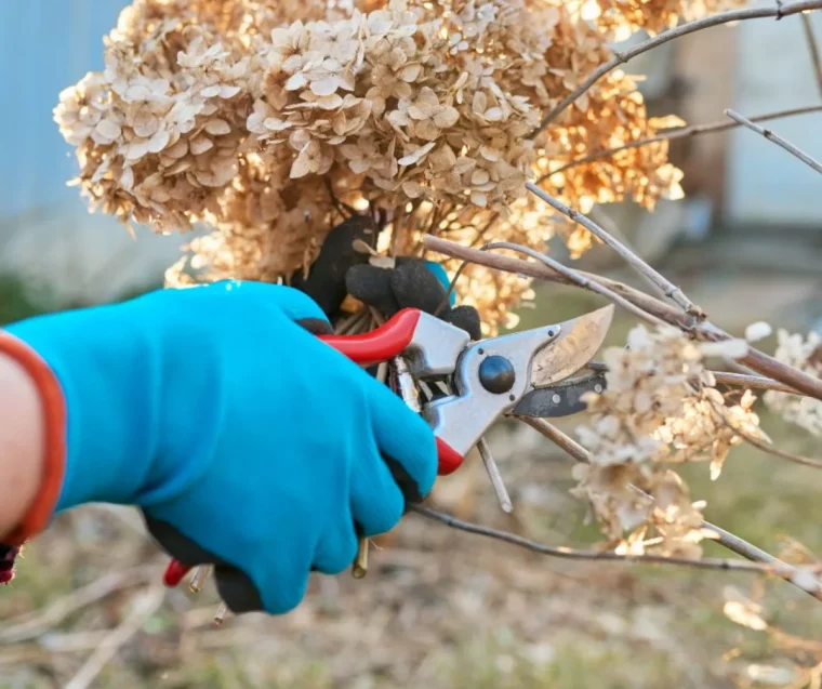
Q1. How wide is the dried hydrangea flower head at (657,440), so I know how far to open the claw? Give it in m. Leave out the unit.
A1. 0.087

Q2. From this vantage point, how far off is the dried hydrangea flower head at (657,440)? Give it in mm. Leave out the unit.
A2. 542

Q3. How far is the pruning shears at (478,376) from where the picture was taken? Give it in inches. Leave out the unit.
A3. 24.6

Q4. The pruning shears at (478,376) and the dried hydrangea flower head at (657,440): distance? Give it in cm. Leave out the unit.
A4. 10.7

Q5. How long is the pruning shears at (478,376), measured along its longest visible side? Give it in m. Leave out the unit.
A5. 0.214

